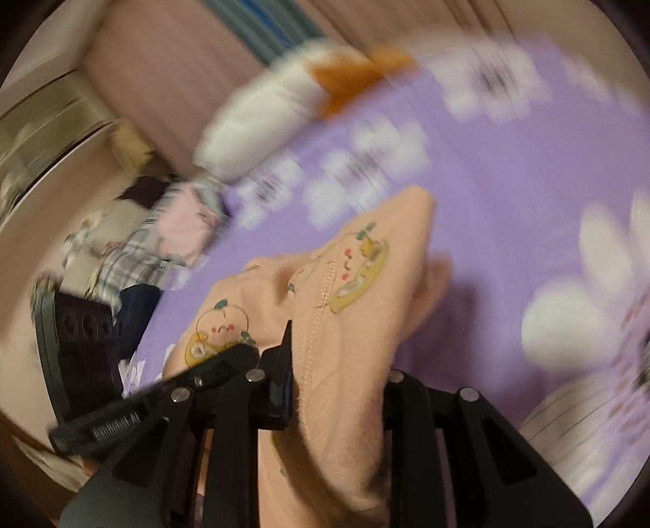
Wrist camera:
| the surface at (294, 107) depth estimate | 480 millimetres |
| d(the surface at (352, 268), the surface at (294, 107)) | 528 millimetres |
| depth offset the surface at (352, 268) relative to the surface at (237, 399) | 38 millimetres |
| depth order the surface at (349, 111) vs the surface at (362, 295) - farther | the surface at (349, 111) |
